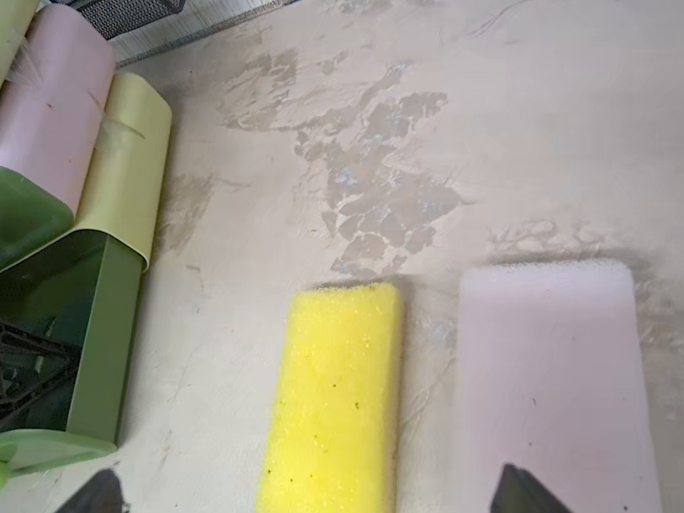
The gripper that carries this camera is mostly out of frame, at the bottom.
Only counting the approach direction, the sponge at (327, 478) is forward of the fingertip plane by 8.6 centimeters.
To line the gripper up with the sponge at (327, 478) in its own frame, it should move 0.8 centimeters right and 10.2 centimeters down.
